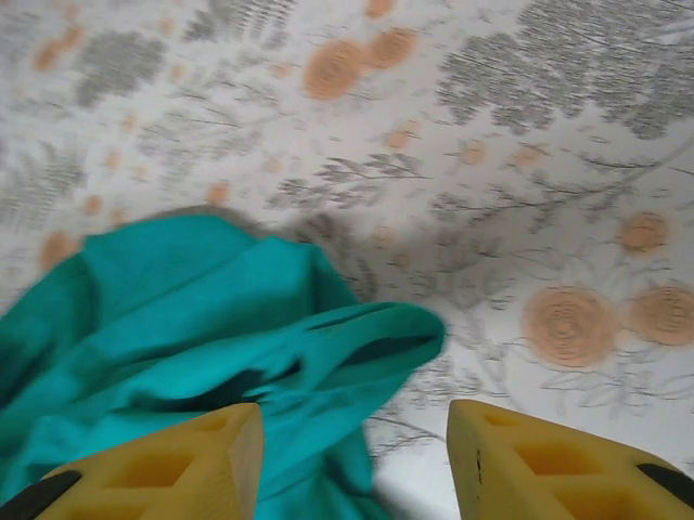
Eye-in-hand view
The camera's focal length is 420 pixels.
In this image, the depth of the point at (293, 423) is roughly 6.7 inches.
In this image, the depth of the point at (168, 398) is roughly 6.8 inches.
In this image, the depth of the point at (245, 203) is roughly 11.7 inches.
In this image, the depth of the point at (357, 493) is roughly 8.4 inches.
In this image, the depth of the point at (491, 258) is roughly 8.7 inches.
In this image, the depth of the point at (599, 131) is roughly 8.4 inches.
